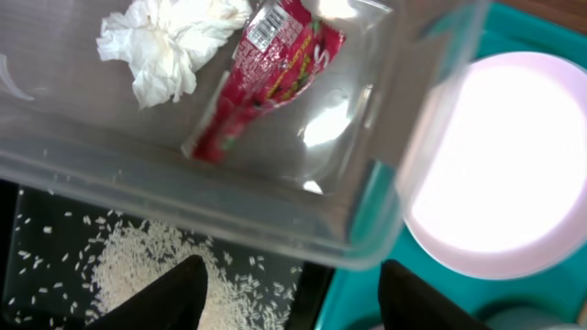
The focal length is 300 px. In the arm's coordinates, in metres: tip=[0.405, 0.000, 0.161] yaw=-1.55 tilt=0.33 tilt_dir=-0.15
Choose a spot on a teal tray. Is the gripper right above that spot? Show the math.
Teal tray: at (516, 31)
Spot straight below the gripper: (282, 180)
Gap right in the image ≈ 0.188 m
Gap up in the image ≈ 0.124 m
Image right, in the arm's axes = (cos(yaw), sin(yaw)) = (cos(-1.55), sin(-1.55)) = (0.021, -1.000)
Image up, in the arm's axes = (-sin(yaw), cos(yaw)) = (1.000, 0.021)
Move = gap right × image right + gap up × image up = 0.188 × (0.021, -1.000) + 0.124 × (1.000, 0.021) = (0.128, -0.185) m
Goal = tip + move = (0.405, 0.000) + (0.128, -0.185) = (0.533, -0.185) m
Distance to move = √(0.128² + (-0.185)²) = 0.225 m
Lined up (within 0.02 m)? 0.225 ≥ 0.02, so no
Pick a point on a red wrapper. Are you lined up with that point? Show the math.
Red wrapper: at (290, 45)
Spot straight below the gripper: (282, 180)
Gap right in the image ≈ 0.004 m
Gap up in the image ≈ 0.099 m
Image right, in the arm's axes = (cos(yaw), sin(yaw)) = (cos(-1.55), sin(-1.55)) = (0.021, -1.000)
Image up, in the arm's axes = (-sin(yaw), cos(yaw)) = (1.000, 0.021)
Move = gap right × image right + gap up × image up = 0.004 × (0.021, -1.000) + 0.099 × (1.000, 0.021) = (0.099, -0.002) m
Goal = tip + move = (0.405, 0.000) + (0.099, -0.002) = (0.504, -0.002) m
Distance to move = √(0.099² + (-0.002)²) = 0.099 m
Lined up (within 0.02 m)? 0.099 ≥ 0.02, so no
